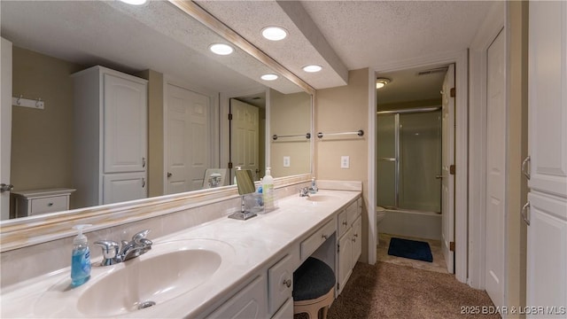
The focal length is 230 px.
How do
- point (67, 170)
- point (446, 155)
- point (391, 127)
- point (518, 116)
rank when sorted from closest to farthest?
point (67, 170) < point (518, 116) < point (446, 155) < point (391, 127)

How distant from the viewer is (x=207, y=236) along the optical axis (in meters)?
1.04

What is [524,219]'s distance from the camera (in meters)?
1.09

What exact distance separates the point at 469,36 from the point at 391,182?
258 cm

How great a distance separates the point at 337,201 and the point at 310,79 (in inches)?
46.9

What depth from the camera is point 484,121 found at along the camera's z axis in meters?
1.83

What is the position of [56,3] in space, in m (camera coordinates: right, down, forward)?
(-0.72, -0.49, 0.73)

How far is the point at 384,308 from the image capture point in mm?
1660

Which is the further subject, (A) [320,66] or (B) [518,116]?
(A) [320,66]

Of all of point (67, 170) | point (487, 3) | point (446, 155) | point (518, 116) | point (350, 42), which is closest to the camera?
point (67, 170)

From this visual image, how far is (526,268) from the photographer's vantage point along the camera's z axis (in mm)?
1086

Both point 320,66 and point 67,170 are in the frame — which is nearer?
point 67,170

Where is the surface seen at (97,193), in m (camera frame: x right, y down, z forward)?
(-0.67, 0.12, 0.84)

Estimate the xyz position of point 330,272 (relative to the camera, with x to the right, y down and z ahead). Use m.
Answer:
(0.28, 0.66, 1.35)

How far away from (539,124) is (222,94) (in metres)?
1.53

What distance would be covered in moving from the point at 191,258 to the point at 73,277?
1.14 feet

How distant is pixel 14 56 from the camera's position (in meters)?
0.66

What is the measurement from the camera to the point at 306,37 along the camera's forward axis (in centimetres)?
147

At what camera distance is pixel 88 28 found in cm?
81

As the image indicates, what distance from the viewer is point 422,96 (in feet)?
11.3

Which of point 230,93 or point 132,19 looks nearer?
point 132,19

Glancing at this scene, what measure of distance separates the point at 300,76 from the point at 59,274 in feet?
6.70

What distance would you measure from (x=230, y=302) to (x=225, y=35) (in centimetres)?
132
